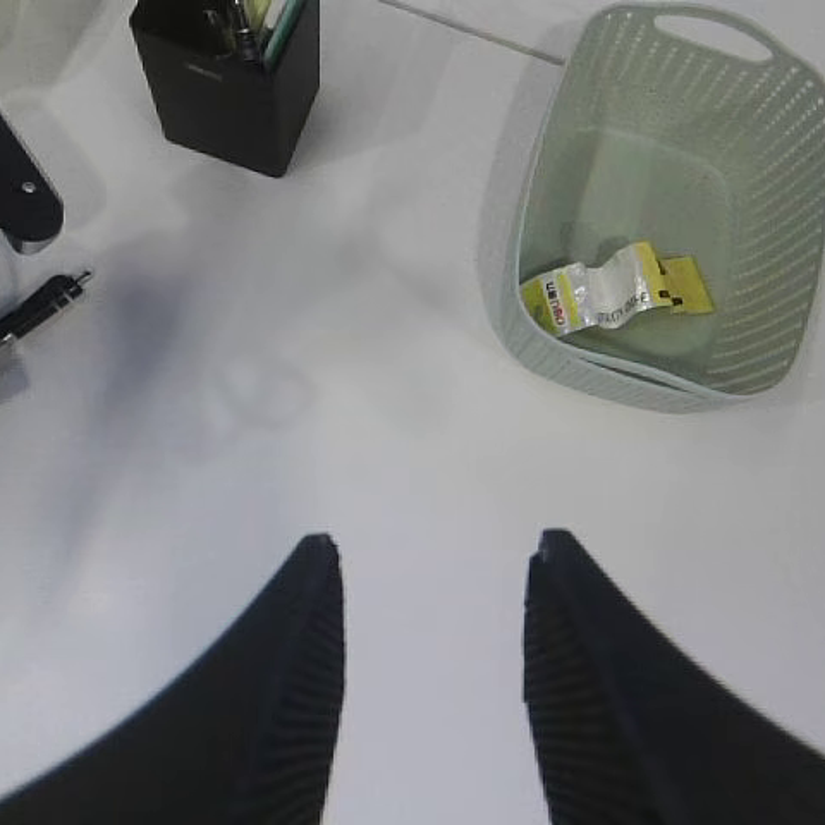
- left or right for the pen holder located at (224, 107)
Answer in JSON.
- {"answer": "left"}
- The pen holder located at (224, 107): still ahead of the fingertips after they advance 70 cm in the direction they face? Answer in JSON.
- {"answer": false}
